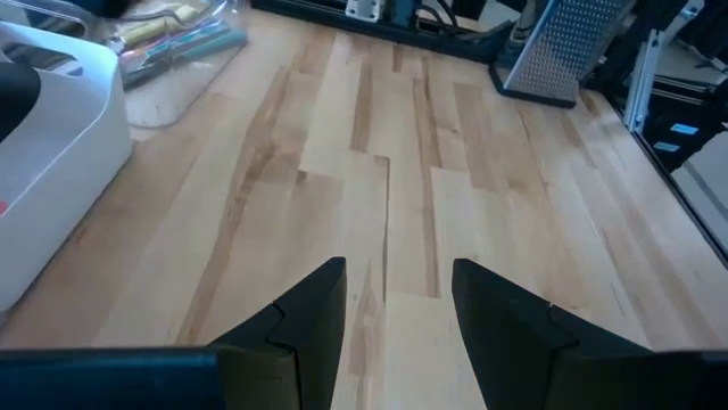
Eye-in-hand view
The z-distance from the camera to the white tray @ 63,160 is 0.227m.
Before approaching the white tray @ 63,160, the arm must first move 0.200m left and 0.006m up.
